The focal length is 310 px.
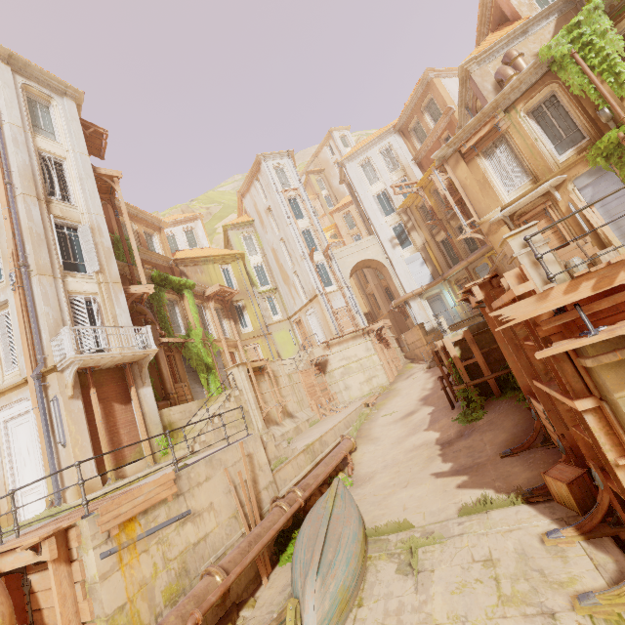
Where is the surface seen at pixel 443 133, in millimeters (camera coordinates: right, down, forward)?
(11348, -15483, 27000)

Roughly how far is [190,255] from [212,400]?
52.6ft

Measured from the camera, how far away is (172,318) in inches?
845

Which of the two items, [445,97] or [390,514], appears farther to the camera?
[445,97]

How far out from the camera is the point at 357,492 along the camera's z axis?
1091 centimetres

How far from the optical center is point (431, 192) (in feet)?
89.2

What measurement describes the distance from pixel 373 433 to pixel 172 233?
1377 inches

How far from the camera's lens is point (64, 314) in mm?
12445

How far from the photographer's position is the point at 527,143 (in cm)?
1422

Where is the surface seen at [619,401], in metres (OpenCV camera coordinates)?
(4.09, 1.19, 4.16)

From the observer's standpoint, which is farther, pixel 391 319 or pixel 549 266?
pixel 391 319

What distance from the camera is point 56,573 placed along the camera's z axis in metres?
5.28

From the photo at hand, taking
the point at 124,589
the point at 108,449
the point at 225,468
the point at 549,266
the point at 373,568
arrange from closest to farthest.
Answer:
the point at 549,266 < the point at 124,589 < the point at 373,568 < the point at 225,468 < the point at 108,449

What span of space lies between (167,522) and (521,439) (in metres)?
9.52

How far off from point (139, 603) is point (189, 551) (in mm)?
1259

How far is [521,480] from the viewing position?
301 inches

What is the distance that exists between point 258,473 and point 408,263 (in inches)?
980

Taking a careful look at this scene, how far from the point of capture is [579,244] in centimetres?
1329

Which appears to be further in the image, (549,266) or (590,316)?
(549,266)

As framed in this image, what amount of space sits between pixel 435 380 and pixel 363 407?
4.88 metres

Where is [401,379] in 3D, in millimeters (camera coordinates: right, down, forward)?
(7095, 5311, 24812)

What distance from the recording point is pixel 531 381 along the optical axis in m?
7.00

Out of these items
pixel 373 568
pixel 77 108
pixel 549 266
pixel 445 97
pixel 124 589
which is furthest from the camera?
pixel 445 97
